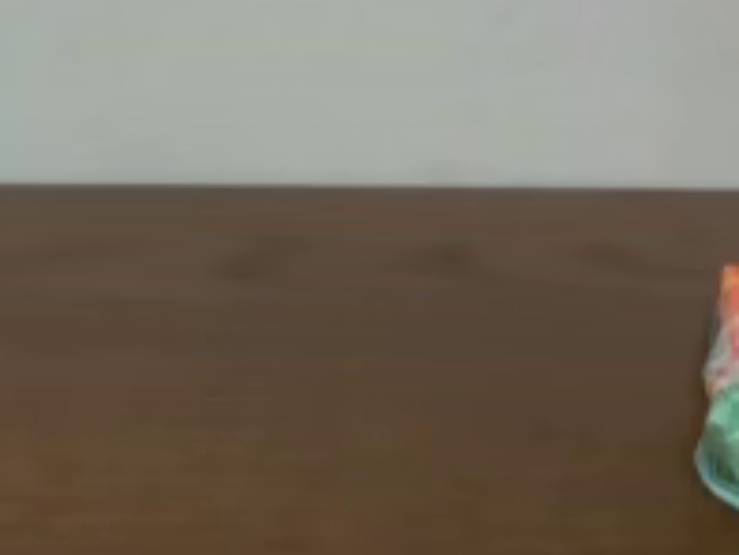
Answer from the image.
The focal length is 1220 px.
Determine whether the spot at pixel (223, 151) is positioned farther from the camera than the spot at pixel (605, 466). -> Yes.
I need the actual distance from the spot at pixel (99, 73) to the spot at pixel (605, 466), not the on-screen one. -> Roughly 12.4 inches.
What's the camera depth reading for the spot at pixel (99, 73)? -> Roughly 23.3 inches.
I'd like the distance from the camera to the spot at pixel (328, 350). -> Roughly 19.1 inches.
Estimate the distance between the camera and the spot at pixel (133, 151). -> Roughly 24.0 inches.
Checking: how far is the spot at pixel (54, 474) from my camera right now? -> Roughly 15.6 inches.
Say how far the spot at pixel (688, 46) is from the spot at pixel (328, 350). -> Roughly 9.9 inches.
From the viewpoint of this shot, is the spot at pixel (688, 46) under 40 inches away? -> Yes.
